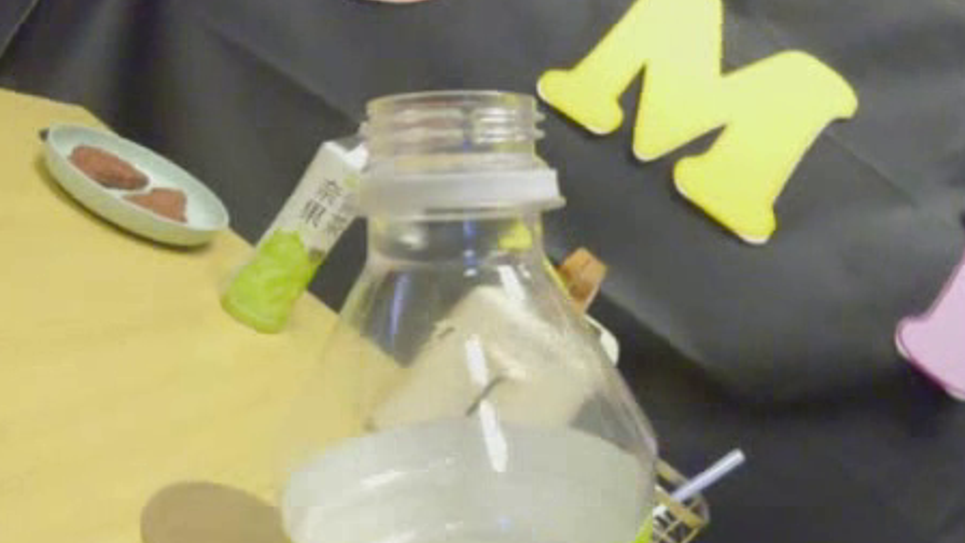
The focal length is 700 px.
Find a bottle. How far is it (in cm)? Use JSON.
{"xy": [468, 492], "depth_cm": 9.5}
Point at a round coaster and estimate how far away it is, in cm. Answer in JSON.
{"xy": [210, 528], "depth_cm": 31.4}
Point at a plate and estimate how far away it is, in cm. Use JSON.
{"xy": [65, 136], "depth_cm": 58.6}
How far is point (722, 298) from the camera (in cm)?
73.1
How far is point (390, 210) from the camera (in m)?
0.102
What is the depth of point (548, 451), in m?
0.098
